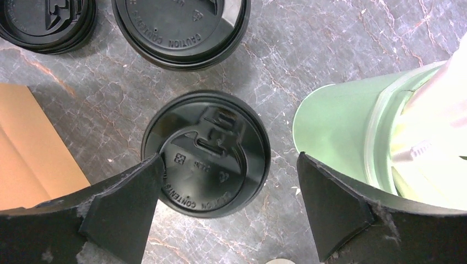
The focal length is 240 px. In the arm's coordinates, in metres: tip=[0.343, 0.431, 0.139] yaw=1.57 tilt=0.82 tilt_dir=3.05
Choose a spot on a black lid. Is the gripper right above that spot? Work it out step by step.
Black lid: pixel (206, 135)
Where the gripper would land: (229, 158)
Error right in the image ~ -0.014 m
Error up in the image ~ 0.015 m
Image right, in the arm's axes = (cos(yaw), sin(yaw)) = (cos(1.57), sin(1.57)) = (0.001, 1.000)
Image up, in the arm's axes = (-sin(yaw), cos(yaw)) = (-1.000, 0.001)
Move = error right * image right + error up * image up = -0.014 * (0.001, 1.000) + 0.015 * (-1.000, 0.001) = (-0.015, -0.014) m
Target = tip + move = (0.343, 0.431) + (-0.015, -0.014) = (0.328, 0.417) m
Distance to move = sqrt((-0.015)**2 + (-0.014)**2) = 0.021 m
Lined up (within 0.02 m)? 0.021 >= 0.02, so no
